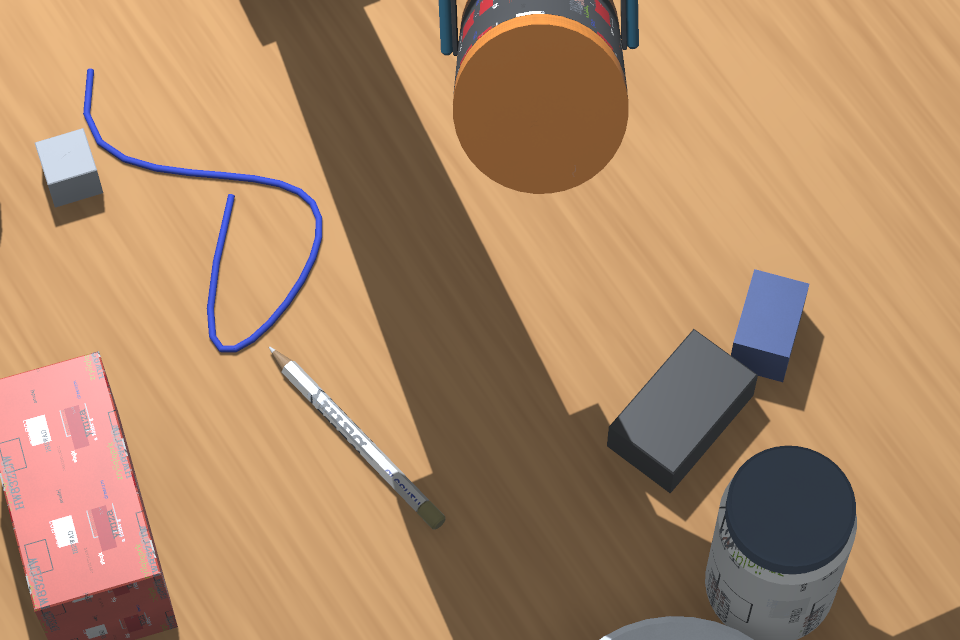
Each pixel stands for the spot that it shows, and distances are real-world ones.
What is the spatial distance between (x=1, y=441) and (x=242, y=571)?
14.0 centimetres

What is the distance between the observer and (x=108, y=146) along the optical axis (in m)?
1.457

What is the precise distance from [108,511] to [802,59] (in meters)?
0.460

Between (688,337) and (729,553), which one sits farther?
(688,337)

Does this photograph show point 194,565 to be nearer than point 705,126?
Yes

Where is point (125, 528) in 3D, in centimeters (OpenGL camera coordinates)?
(-16.6, -9.8, -128.7)

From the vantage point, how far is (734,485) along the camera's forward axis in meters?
1.258

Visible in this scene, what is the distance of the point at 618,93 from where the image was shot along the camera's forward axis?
973 millimetres

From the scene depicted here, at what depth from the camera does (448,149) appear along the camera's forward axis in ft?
4.790

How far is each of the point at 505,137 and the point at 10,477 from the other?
1.372 ft

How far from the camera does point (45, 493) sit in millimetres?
1295

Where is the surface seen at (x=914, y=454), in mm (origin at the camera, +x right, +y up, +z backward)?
(220, -68, -1386)

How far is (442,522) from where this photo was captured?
4.484 feet

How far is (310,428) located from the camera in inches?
54.83

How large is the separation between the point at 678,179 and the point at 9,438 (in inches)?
15.08

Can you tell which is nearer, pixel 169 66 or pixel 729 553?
pixel 729 553

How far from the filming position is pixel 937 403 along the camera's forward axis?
4.584 ft

